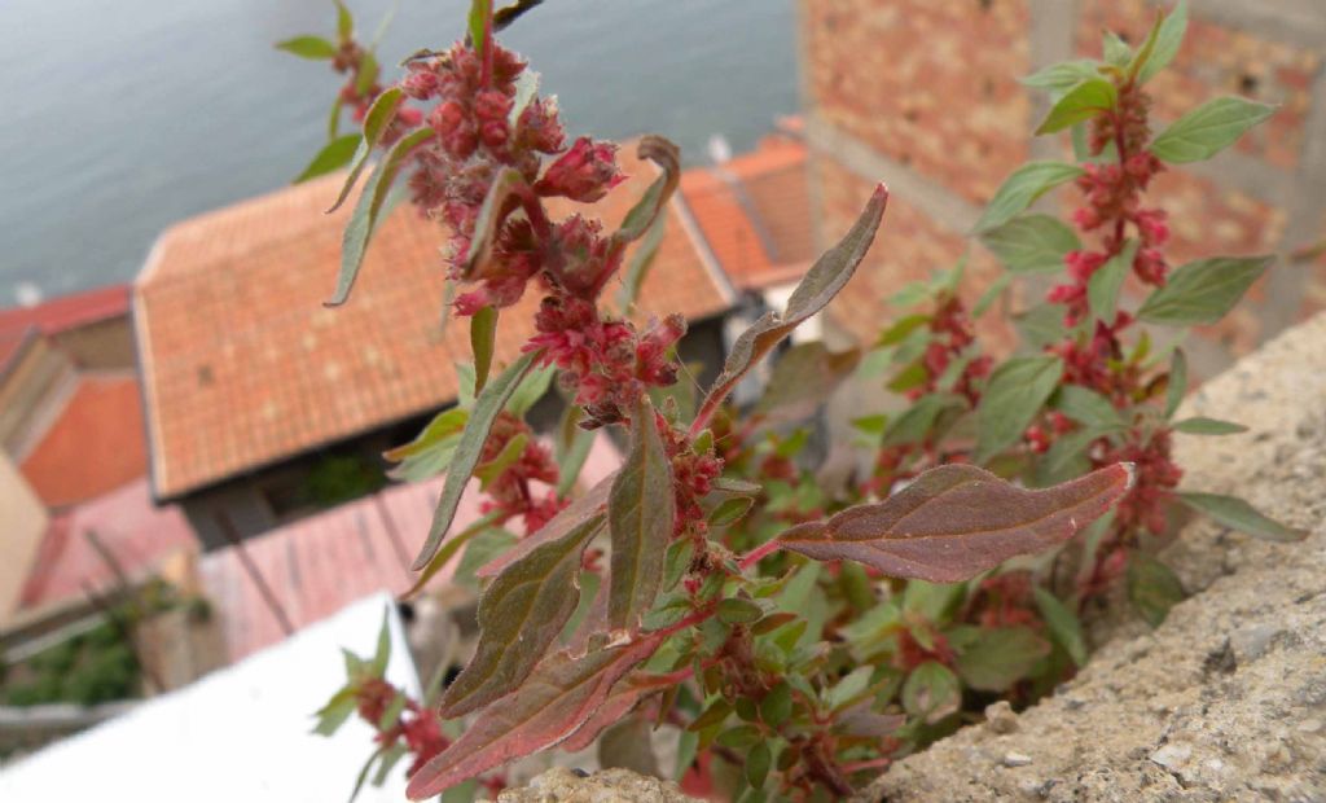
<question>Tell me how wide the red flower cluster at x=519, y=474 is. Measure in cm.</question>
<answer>1.2 centimeters.</answer>
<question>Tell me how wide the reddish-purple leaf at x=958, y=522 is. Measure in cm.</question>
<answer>1.4 centimeters.</answer>
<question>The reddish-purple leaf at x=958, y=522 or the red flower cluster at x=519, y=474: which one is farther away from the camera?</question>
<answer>The red flower cluster.</answer>
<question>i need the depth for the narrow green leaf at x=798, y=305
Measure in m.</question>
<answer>0.155 meters.</answer>
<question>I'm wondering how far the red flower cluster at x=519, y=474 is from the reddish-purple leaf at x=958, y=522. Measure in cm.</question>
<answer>8.6 centimeters.</answer>
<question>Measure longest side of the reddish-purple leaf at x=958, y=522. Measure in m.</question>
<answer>0.044 meters.</answer>
